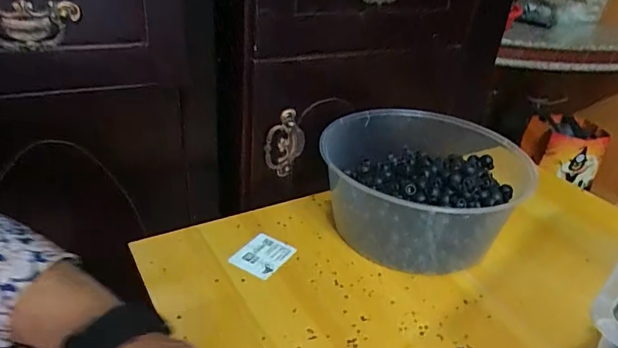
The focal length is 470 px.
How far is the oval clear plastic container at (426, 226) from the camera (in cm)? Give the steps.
Edges: (328, 184), (537, 184)
Physical size ≈ 25.2 cm
Size in the image = 537 - 328 = 209 px
Depth = focal length × physical size / size in the image = 470 × 25.2 / 209 = 56.7 cm
